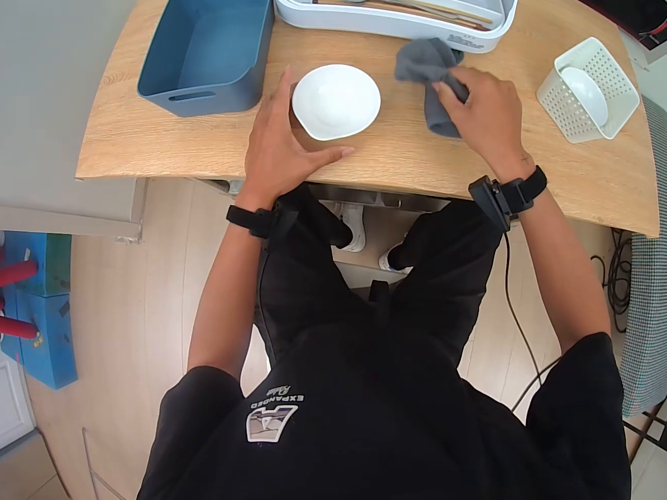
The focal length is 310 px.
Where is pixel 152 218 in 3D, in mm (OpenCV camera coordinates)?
(-787, -139, 1192)

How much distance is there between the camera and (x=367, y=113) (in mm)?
372

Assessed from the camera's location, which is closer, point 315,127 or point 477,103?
point 477,103

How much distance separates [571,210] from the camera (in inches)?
16.05

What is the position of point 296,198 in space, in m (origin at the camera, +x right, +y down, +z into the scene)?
(-0.073, -0.102, 0.615)

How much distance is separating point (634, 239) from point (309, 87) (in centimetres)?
141.3

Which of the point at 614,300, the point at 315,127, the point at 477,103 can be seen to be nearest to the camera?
the point at 477,103

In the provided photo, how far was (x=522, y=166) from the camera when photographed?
0.282m

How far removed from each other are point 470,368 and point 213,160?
3.750 ft

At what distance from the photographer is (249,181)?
373 mm

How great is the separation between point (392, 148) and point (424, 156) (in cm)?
4.6

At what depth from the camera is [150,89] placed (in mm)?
338

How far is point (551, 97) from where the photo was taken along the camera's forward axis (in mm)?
371

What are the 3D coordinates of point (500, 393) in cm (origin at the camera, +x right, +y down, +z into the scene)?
(69.2, 59.5, 106.6)

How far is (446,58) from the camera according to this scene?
37.0 centimetres

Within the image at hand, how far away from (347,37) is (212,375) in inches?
20.91

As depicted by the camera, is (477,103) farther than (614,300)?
No

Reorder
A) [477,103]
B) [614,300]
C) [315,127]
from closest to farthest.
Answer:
[477,103]
[315,127]
[614,300]

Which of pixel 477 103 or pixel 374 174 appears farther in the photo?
pixel 374 174

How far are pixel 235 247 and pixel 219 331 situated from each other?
0.104 metres

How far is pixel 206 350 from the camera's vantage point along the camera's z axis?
352 millimetres

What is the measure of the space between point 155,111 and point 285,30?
0.251 meters

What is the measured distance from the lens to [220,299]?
35.8 cm
